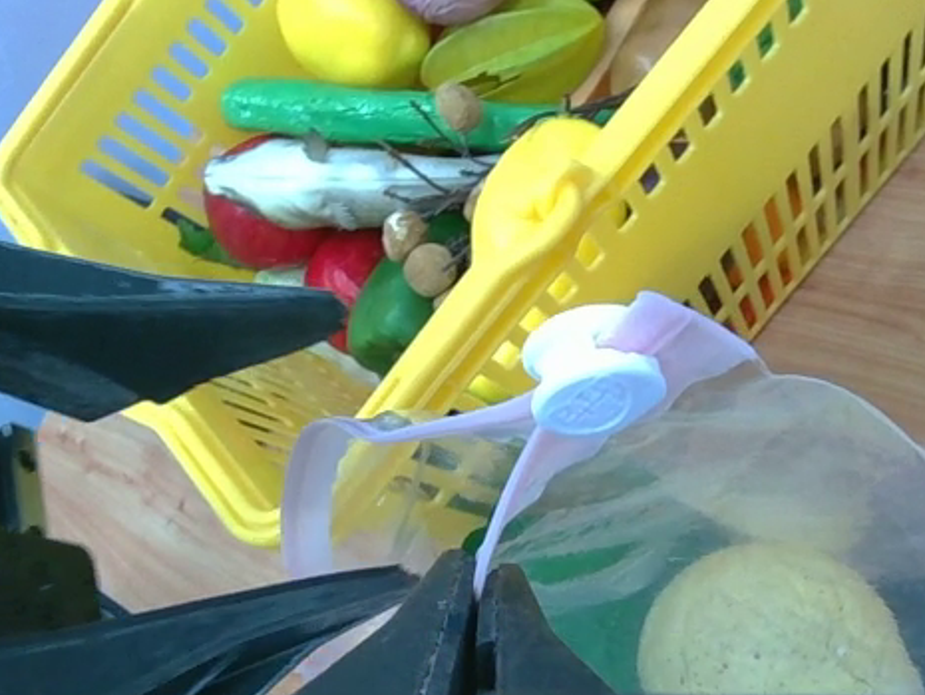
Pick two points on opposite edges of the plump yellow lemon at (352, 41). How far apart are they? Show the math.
True size ~ 7.8 cm
Edges: (285, 41), (428, 41)
Apparent size = 428 - 285 = 143 px
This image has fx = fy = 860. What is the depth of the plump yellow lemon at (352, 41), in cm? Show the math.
Depth = focal length * true size / apparent size = 860 * 7.8 / 143 = 46.9 cm
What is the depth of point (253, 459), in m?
0.314
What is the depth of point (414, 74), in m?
0.449
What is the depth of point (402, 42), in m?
0.433
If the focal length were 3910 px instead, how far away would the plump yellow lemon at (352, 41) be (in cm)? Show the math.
Depth = focal length * true size / apparent size = 3910 * 7.8 / 143 = 213.3 cm
